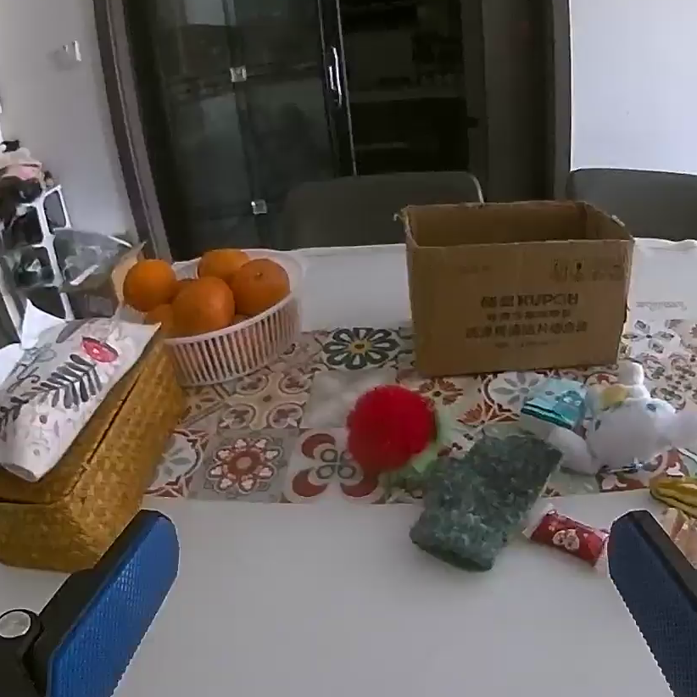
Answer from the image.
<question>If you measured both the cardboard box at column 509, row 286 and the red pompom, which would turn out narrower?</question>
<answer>red pompom</answer>
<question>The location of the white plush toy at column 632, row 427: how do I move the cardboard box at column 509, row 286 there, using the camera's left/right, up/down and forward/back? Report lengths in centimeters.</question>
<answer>8.7 right, then 13.3 down, then 10.1 back</answer>
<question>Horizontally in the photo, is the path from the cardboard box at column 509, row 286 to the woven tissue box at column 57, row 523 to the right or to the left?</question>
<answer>left</answer>
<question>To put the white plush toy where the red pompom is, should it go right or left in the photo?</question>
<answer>left</answer>
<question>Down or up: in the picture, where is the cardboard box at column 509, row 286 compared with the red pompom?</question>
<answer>up</answer>
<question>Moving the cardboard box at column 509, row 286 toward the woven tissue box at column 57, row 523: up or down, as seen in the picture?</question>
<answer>down</answer>
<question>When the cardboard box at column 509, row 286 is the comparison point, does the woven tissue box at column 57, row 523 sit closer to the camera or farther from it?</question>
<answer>closer</answer>
